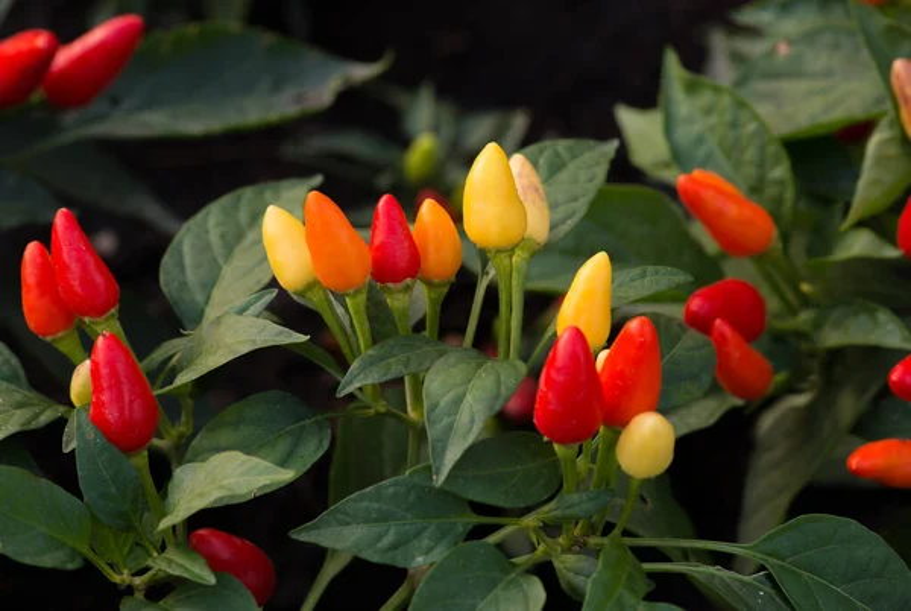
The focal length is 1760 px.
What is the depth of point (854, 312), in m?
0.467
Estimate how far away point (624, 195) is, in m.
0.502
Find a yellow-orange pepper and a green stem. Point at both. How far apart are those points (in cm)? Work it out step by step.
Yellow-orange pepper: at (492, 202), depth ≈ 38.4 cm
Green stem: at (477, 306), depth ≈ 39.8 cm
Offset in the image plane ≈ 2.3 cm
Depth offset = 39.8 - 38.4 = 1.4 cm
Straight-line distance = √(offset in the image plane² + depth offset²) = √(2.3² + 1.4²) = 2.7 cm
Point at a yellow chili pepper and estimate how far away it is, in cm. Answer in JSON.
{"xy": [589, 301], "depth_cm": 37.5}
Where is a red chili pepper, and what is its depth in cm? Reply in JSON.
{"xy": [120, 395], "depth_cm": 37.6}
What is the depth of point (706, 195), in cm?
45.3
